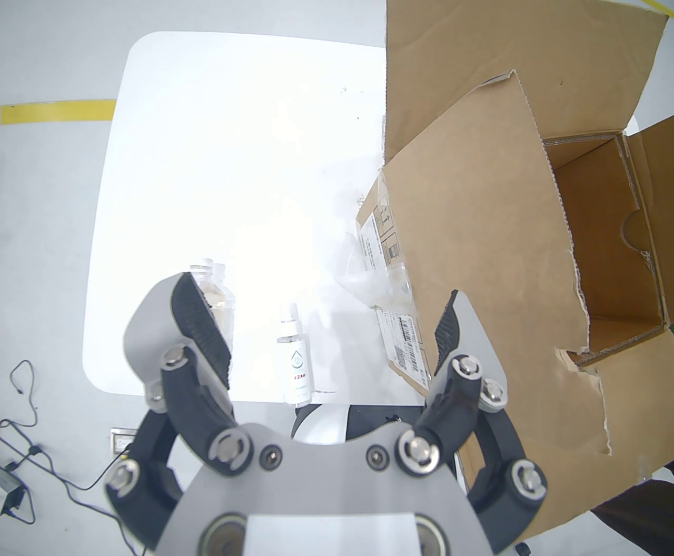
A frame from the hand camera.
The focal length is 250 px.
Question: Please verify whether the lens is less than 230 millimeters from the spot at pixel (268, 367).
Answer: Nope

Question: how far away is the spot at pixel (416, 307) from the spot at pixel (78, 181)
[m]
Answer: 1.375 meters

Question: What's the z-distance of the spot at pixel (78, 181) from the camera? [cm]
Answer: 94.8 centimeters

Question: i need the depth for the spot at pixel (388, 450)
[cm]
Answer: 6.0 centimeters

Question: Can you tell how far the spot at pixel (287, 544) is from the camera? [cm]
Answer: 4.6 centimeters

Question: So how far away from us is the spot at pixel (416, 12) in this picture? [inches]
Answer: 6.3 inches

